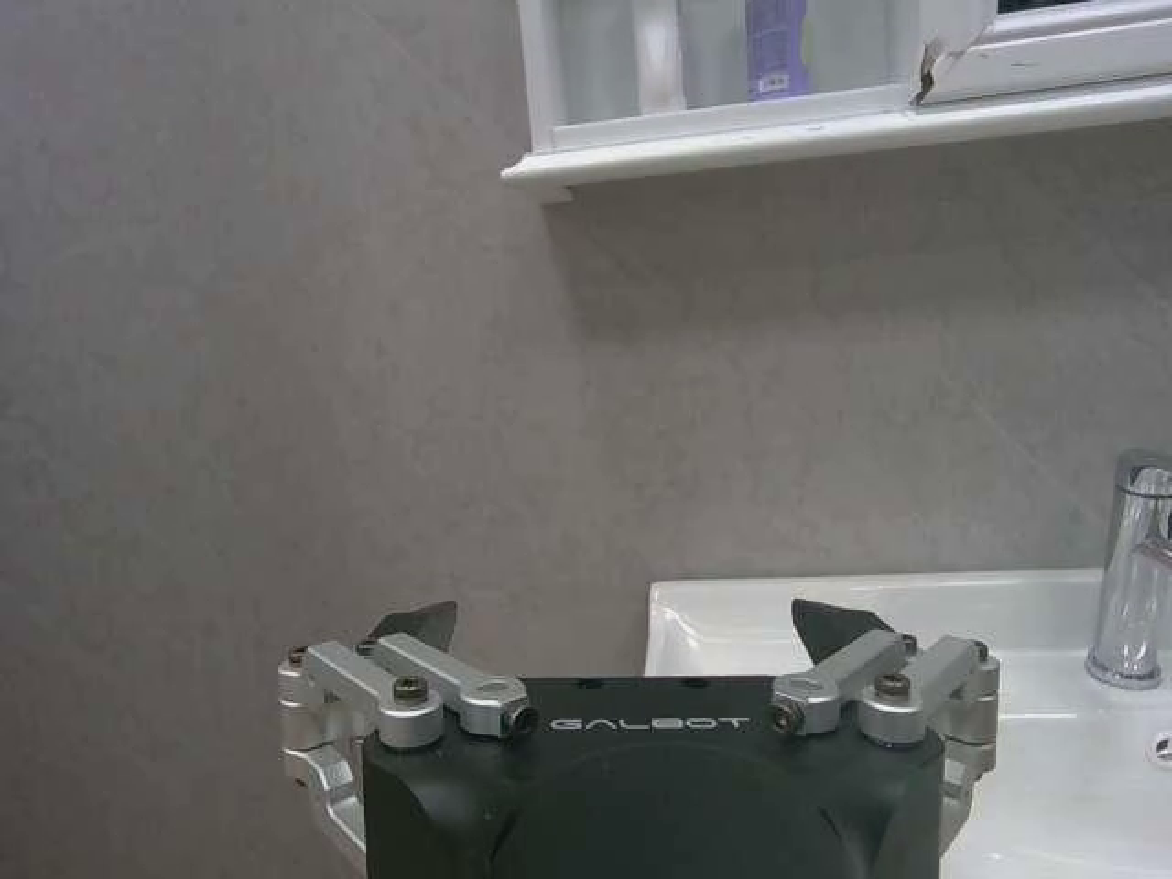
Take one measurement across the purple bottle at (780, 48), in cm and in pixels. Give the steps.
True size ≈ 4.0 cm
Endpoints: (748, 50), (803, 48)
Size in pixels = √((803 - 748)² + (50 - 48)²) = 55 px
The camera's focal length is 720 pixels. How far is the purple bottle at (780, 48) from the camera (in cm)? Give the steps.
Distance = focal length · true size / size in pixels = 720 · 4.0 / 55 = 52.4 cm
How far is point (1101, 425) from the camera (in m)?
0.615
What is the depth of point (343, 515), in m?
0.743
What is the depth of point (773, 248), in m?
0.623
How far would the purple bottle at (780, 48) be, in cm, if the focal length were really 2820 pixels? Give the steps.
Distance = focal length · true size / size in pixels = 2820 · 4.0 / 55 = 205.1 cm
